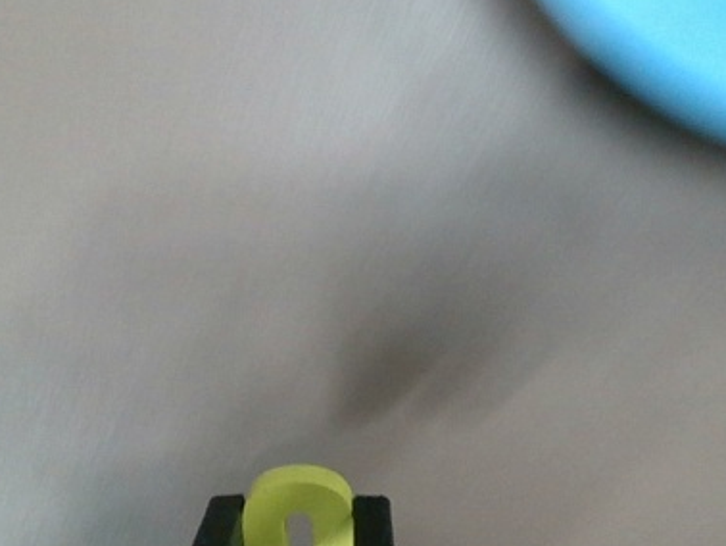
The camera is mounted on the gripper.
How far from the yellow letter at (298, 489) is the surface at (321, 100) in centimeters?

~9.4 centimeters.

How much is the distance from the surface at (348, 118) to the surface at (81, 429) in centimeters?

~10.9 centimeters.

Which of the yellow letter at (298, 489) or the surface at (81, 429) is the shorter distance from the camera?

The yellow letter at (298, 489).

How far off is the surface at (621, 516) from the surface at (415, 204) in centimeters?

~10.1 centimeters.

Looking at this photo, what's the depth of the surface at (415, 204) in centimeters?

~19.0 centimeters.

